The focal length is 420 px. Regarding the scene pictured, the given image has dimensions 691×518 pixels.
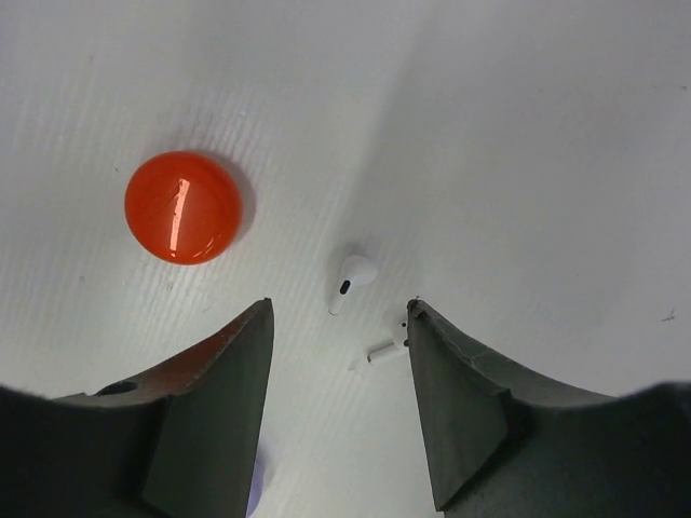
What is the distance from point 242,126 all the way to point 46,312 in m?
0.136

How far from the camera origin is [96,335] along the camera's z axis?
212 millimetres

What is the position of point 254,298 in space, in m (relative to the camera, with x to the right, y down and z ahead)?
(-0.045, 0.019, 0.206)

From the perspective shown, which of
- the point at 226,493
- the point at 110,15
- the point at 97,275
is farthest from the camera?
the point at 97,275

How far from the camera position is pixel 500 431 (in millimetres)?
61

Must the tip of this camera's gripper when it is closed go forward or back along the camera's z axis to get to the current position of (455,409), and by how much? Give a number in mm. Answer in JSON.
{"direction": "back", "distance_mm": 64}

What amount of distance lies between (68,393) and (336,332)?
0.482ft

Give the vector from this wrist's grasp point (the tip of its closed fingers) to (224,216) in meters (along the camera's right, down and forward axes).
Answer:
(-0.049, -0.035, 0.028)

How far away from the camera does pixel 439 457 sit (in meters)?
0.099

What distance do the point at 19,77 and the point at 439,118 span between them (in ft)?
0.596

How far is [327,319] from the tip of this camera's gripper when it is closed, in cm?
6.2

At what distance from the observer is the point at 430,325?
4.50 inches

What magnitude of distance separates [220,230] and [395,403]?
12.6 centimetres

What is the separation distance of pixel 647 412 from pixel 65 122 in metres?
0.223

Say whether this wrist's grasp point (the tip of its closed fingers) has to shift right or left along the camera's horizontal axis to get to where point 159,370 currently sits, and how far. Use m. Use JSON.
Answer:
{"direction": "left", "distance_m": 0.036}

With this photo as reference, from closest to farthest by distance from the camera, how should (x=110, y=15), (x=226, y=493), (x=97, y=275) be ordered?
(x=226, y=493) < (x=110, y=15) < (x=97, y=275)

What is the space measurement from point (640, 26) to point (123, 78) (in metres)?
0.219

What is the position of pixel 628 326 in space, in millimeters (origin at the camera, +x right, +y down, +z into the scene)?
(143, 33, 210)

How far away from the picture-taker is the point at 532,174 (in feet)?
0.623

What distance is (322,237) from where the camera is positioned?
0.198m

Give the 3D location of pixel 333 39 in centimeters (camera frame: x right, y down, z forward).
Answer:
(-0.5, -9.2, 17.5)

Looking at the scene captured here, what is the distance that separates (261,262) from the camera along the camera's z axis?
7.92 inches

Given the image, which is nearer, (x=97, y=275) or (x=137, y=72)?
(x=137, y=72)

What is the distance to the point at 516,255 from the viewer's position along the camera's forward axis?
0.200m

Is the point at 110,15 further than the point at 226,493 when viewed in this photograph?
Yes

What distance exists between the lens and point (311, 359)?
8.47 inches

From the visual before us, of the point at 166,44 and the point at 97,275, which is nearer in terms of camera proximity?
the point at 166,44
